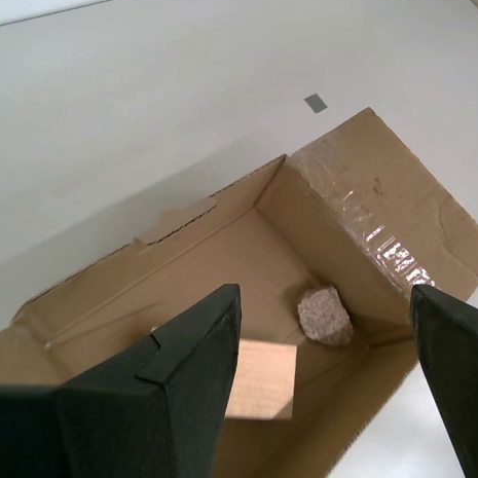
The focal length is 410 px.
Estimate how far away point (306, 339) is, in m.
0.39
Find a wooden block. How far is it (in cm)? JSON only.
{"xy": [263, 384], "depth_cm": 31.9}
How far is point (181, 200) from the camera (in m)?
0.41
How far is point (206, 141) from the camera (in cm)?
44.3
